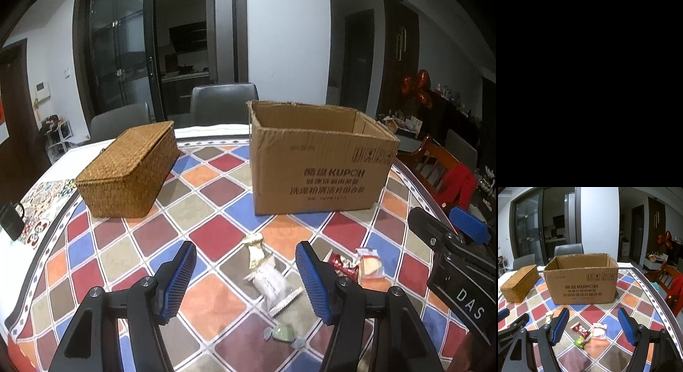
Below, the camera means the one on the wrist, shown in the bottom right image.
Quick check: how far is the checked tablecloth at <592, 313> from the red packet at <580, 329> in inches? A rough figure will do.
I get 3in.
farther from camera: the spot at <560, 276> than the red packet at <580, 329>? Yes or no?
yes
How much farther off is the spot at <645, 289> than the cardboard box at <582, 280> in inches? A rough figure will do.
5in.
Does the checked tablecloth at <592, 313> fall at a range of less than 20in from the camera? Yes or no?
yes
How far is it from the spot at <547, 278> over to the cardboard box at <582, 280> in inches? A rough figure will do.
Roughly 4in in a straight line.
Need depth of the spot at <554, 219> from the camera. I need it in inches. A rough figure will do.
Approximately 107in.
